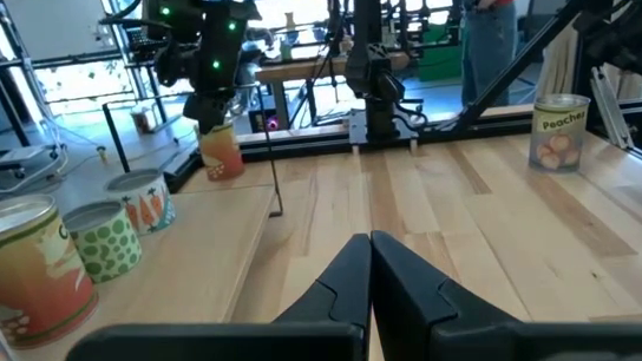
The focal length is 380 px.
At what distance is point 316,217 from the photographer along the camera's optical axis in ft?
1.67

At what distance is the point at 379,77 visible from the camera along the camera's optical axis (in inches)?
25.94

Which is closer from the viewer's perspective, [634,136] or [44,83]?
[634,136]

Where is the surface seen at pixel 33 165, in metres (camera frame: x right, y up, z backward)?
(-2.459, 0.127, -3.311)

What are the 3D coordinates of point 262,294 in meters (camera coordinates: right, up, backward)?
(-0.058, -0.114, -0.384)

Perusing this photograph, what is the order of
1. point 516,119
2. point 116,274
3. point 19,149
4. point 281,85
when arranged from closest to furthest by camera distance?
point 116,274, point 516,119, point 281,85, point 19,149

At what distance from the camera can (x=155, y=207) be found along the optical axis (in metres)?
0.43

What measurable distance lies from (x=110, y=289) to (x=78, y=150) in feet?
12.58

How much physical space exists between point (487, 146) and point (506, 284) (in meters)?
0.36

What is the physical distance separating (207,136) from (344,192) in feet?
0.83

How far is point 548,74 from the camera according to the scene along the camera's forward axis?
217.8 centimetres

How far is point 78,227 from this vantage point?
34.9cm

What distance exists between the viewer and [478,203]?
1.599ft

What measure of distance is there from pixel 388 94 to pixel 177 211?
40.2 cm

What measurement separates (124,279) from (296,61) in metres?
1.89

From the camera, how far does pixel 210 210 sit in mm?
474

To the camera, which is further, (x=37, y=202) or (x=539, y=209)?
(x=539, y=209)

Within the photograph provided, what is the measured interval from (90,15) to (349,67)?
366.4cm

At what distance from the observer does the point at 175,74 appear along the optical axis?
20.58 inches

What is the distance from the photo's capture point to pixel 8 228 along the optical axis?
10.49 inches

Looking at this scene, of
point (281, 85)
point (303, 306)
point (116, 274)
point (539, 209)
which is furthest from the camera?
point (281, 85)

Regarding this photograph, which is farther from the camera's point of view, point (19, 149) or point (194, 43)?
point (19, 149)

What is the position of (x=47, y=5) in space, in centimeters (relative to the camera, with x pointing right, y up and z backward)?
(-238.5, 153.2, -337.6)
